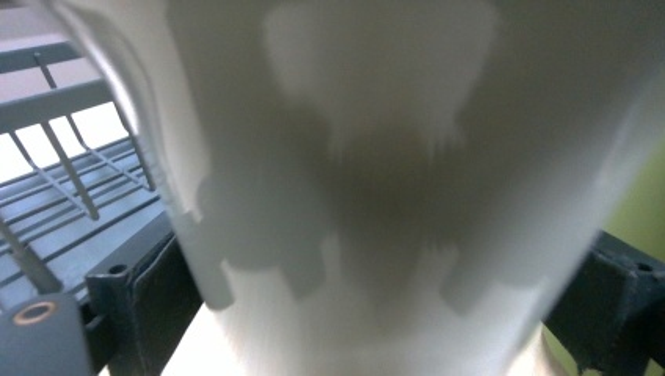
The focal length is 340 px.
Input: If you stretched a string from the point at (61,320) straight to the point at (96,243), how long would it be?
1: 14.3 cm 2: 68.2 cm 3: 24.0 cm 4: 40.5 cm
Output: 1
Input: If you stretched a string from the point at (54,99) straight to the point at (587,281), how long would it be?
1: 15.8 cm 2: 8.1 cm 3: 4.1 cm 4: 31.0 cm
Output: 1
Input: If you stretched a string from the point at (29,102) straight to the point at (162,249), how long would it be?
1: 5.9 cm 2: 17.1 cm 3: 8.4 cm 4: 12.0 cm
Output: 3
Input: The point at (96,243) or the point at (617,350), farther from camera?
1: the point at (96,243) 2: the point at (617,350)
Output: 1
